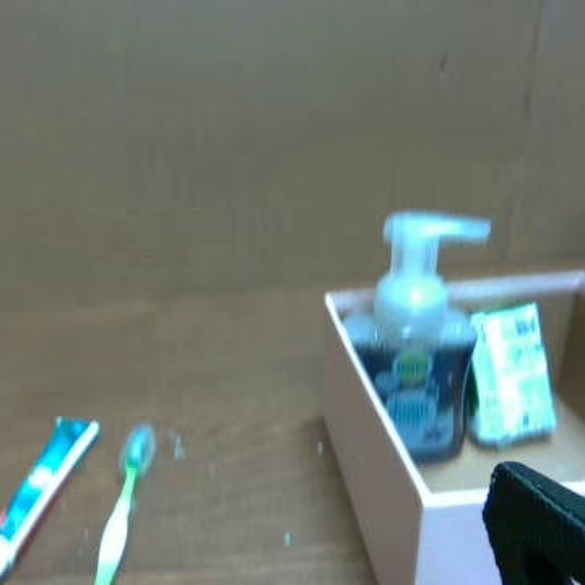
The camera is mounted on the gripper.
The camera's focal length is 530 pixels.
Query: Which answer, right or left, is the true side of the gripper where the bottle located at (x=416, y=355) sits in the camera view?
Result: right
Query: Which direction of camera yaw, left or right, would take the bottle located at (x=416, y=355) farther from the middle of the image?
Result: left
